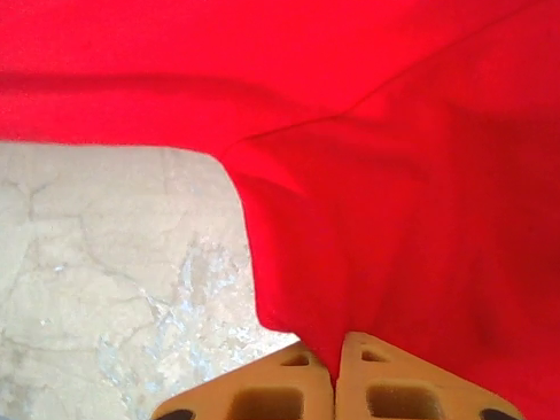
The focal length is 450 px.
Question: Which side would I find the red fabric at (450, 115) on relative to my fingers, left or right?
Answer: Right.

